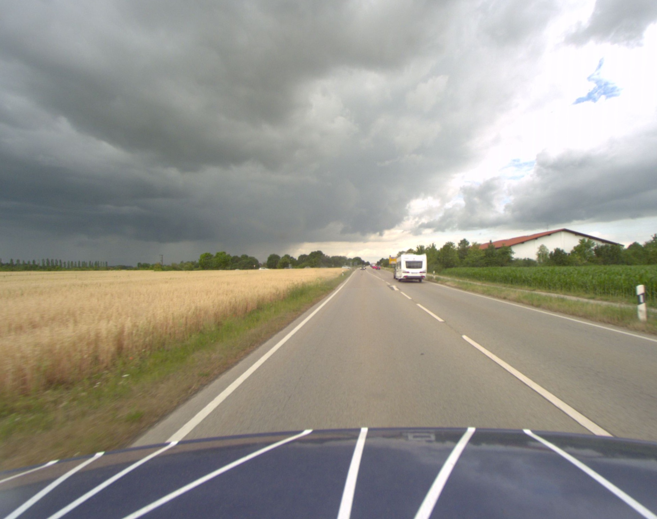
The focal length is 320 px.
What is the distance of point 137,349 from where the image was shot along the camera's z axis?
574 cm

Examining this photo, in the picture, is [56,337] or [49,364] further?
[56,337]

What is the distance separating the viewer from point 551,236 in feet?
223

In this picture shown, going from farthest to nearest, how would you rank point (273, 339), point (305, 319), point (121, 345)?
point (305, 319), point (273, 339), point (121, 345)

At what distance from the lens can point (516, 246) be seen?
226 ft

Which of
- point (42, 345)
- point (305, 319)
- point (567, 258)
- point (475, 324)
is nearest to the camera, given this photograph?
point (42, 345)

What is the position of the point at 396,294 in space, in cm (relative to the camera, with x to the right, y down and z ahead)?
(399, 203, 1764)

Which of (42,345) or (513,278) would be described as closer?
(42,345)

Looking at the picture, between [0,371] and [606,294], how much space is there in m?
22.4

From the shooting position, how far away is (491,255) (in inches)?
2445

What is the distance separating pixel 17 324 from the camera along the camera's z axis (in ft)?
20.4

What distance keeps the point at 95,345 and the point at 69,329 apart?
1.59 m

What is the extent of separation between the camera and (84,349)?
4.85 metres

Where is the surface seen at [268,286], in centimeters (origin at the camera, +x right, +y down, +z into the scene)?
(-273, 132, 1544)

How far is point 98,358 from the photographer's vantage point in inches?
190

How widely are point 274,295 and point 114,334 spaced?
26.7 ft

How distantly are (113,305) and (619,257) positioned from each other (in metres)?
83.6

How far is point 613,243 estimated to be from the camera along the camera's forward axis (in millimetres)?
65099

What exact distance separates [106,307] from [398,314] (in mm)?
7951

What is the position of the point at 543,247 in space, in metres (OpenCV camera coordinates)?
(47.08, -2.67, 63.81)

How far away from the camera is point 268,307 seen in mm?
10744

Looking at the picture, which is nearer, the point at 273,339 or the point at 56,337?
the point at 56,337

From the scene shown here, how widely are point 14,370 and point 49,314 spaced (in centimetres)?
327
